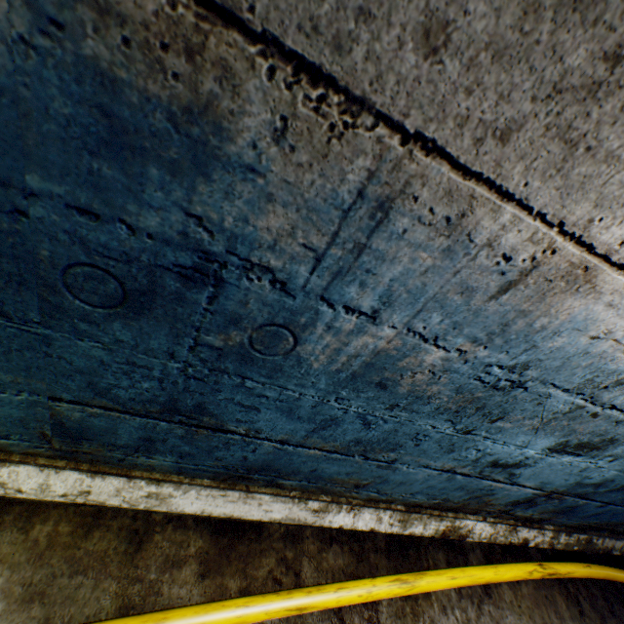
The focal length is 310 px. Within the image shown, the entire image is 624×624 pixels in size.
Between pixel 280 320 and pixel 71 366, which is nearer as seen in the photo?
pixel 280 320

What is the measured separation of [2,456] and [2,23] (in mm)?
1313

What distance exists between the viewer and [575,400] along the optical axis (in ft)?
3.21

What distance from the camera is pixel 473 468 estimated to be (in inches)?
52.8

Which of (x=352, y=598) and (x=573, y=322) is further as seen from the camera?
(x=352, y=598)

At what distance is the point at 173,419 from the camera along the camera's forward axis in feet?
3.20

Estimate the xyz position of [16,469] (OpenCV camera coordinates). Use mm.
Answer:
(-1054, 561, 1111)

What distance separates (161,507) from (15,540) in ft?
1.49

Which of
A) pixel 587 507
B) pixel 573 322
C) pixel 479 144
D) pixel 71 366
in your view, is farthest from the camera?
pixel 587 507

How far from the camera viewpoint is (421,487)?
1.48 meters

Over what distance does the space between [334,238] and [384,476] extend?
121cm

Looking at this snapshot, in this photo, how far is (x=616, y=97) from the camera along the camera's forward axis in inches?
16.8

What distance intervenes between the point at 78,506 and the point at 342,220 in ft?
4.86

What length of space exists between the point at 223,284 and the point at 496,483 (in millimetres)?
1609

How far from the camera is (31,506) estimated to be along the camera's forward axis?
115 centimetres

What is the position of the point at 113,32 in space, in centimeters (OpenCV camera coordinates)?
(-23, -33, 37)

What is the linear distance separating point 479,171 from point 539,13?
18cm

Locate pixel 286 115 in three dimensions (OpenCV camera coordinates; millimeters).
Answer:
(-35, -270, 428)

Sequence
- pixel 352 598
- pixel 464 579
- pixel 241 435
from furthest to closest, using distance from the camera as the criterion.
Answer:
pixel 464 579, pixel 352 598, pixel 241 435

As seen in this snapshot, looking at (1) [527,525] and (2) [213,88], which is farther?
(1) [527,525]

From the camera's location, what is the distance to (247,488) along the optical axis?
4.50 ft

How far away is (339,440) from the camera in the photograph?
3.65ft

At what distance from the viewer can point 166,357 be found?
770 mm
